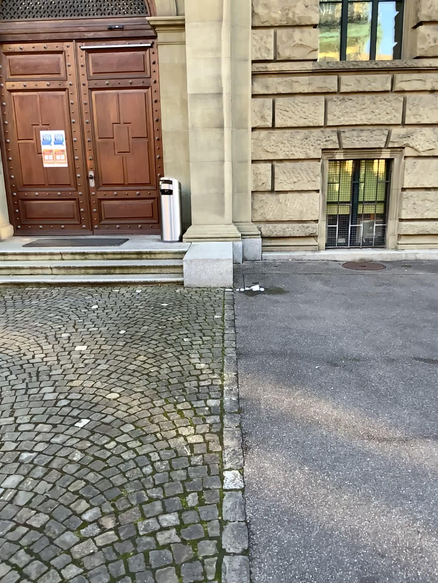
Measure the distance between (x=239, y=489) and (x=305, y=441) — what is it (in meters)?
0.59

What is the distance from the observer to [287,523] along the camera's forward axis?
7.37ft

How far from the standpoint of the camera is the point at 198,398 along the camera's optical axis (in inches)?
136

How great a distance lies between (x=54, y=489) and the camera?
99.2 inches

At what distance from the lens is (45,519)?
2.32m

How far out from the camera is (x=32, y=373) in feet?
12.8

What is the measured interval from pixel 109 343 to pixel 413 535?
120 inches

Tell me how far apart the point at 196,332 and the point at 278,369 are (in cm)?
108

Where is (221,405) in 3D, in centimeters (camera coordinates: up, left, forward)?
(-84, -2, 336)

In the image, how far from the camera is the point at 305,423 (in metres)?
3.09

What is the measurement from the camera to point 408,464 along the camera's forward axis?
2.66 m

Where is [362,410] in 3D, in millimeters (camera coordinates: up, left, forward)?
(-841, -973, 3256)

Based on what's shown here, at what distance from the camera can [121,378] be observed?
3.80 m

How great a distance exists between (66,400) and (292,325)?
238cm

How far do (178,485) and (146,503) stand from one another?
200 millimetres

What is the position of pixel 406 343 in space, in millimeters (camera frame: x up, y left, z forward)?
(-534, -1704, 4387)

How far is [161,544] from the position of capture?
2.15m

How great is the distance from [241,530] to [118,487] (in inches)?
27.4
